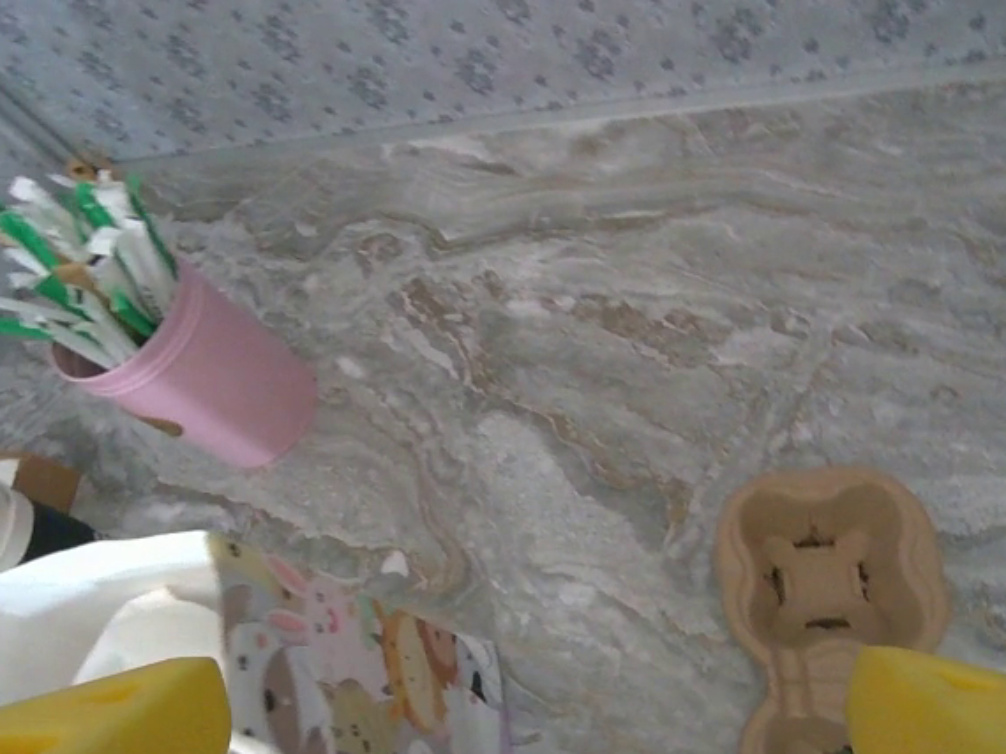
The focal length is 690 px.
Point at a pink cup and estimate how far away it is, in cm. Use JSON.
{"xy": [216, 380], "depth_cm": 47.6}
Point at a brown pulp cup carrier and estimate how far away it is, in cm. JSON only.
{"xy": [828, 555], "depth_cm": 38.5}
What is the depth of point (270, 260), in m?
0.663
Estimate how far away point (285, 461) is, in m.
0.556
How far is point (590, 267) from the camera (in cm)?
54.6
